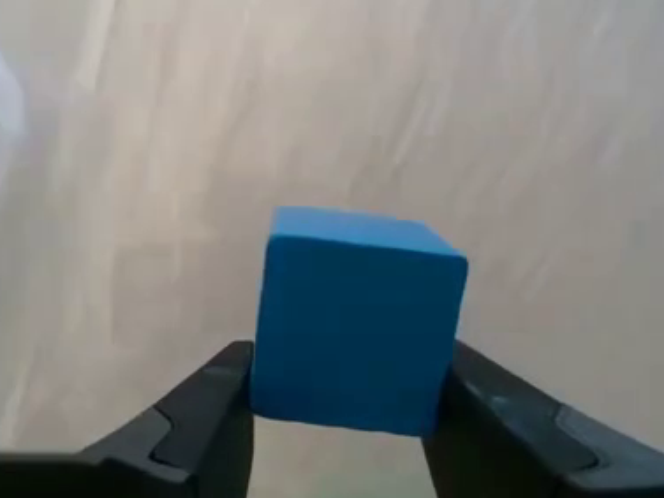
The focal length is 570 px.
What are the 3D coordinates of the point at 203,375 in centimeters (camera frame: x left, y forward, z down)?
(1.9, 8.0, 1.8)

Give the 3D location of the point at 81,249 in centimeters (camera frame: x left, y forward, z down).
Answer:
(8.4, 18.2, 0.0)

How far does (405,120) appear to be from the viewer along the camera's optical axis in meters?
0.197

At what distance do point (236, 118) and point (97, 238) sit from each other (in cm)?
6.1

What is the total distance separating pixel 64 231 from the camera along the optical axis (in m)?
0.180

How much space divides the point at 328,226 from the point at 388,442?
0.442ft

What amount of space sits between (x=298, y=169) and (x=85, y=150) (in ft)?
0.233

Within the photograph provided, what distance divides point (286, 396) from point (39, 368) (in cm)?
13.5

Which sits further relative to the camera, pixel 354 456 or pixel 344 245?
pixel 354 456

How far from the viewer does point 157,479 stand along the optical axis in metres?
0.044

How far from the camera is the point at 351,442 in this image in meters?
0.203

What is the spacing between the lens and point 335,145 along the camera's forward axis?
0.194 metres

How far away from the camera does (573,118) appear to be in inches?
8.14

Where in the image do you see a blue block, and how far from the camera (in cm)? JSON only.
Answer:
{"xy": [360, 342], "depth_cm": 8.5}

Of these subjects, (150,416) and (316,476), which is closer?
(150,416)

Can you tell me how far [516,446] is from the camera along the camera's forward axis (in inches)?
2.64

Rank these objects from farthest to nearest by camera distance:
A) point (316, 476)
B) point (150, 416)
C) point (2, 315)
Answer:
point (316, 476), point (2, 315), point (150, 416)

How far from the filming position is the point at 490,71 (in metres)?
0.201
